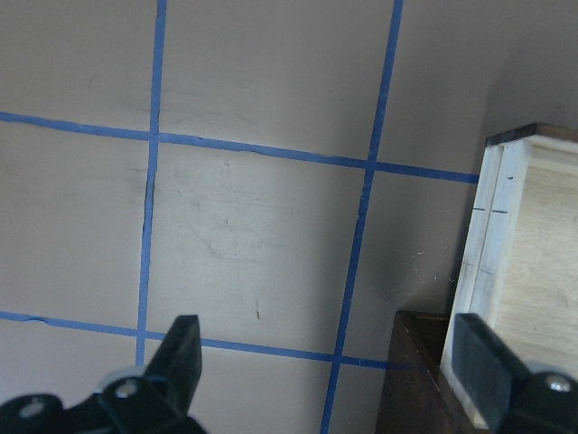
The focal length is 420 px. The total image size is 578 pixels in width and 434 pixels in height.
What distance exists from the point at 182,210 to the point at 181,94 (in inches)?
4.96

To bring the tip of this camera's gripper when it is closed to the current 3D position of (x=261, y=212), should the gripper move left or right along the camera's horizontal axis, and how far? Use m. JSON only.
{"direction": "left", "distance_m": 0.051}

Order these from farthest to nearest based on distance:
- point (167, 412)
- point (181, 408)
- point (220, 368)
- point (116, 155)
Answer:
1. point (220, 368)
2. point (116, 155)
3. point (181, 408)
4. point (167, 412)

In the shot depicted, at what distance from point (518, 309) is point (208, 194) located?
0.33 meters

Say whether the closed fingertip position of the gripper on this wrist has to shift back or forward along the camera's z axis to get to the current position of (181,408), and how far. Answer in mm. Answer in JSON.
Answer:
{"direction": "back", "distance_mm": 41}

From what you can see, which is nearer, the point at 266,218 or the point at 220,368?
the point at 266,218

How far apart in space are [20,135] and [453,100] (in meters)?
0.47

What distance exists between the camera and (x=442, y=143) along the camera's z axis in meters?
0.46

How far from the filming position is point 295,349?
20.11 inches

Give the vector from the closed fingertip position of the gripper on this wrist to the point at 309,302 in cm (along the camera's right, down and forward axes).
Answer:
(0.4, 6.3, 33.9)

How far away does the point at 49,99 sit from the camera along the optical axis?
454 millimetres

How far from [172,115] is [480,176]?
0.32 metres

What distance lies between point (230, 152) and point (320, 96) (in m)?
0.11

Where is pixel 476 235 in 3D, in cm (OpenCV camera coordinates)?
(15.5, 1.7, 36.2)

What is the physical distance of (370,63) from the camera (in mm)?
442

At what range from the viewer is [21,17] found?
43.7 cm

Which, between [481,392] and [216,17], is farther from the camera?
[216,17]

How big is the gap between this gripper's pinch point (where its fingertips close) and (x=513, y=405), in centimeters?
7.4

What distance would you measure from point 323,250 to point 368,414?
8.72 inches

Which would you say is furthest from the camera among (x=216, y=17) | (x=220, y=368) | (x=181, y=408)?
(x=220, y=368)

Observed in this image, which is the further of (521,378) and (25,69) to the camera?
(25,69)

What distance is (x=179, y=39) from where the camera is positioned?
44.0cm

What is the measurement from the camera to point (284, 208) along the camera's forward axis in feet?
1.56

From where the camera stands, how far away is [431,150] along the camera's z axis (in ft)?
1.51

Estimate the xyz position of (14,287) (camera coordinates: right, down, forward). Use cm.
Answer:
(-33.4, 8.5, 49.9)

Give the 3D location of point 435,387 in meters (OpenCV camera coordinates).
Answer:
(0.117, 0.143, 0.353)

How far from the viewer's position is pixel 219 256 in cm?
48.8
